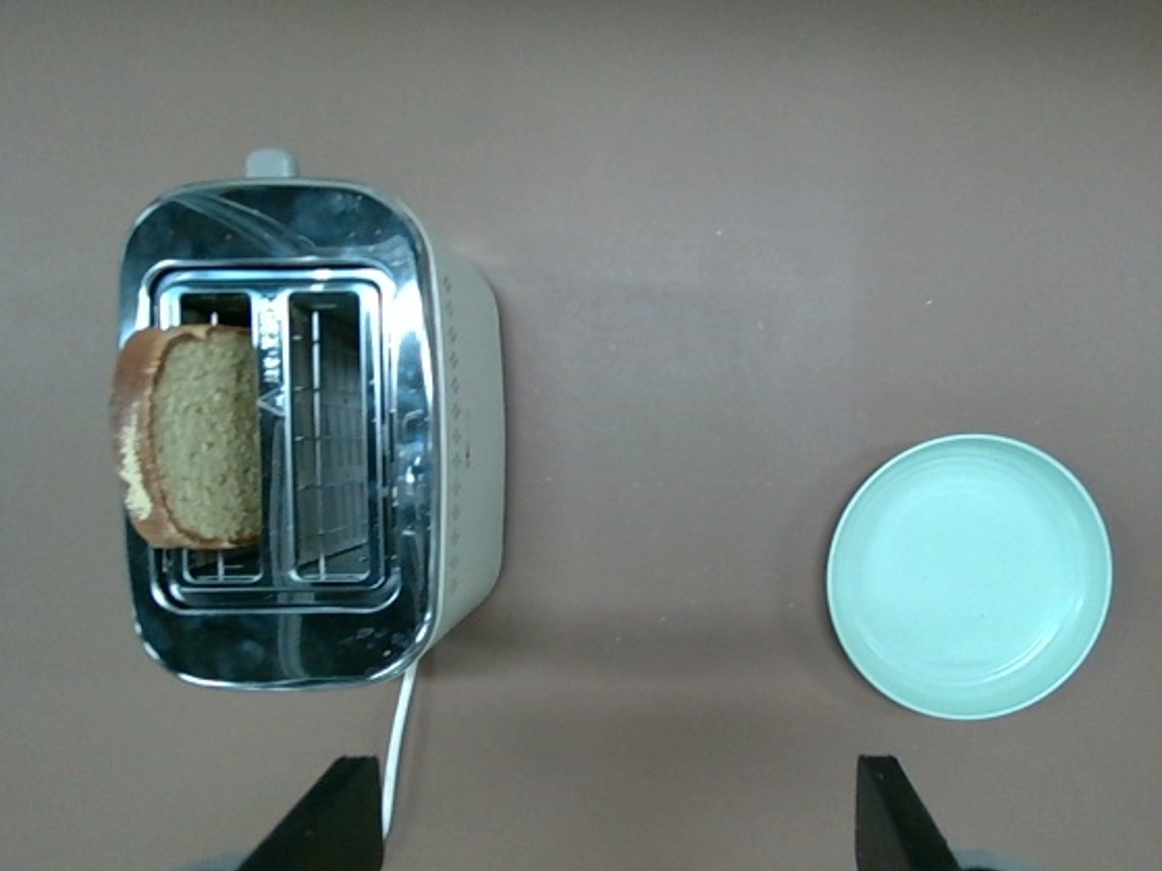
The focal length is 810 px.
1. Scanning sideways across the image, starting from which edge, left or right, would the toaster turn up sooner?
left
2. Suppose the robot wants the toaster to leave its view as fast as possible. Should it rotate the camera right or left?
right
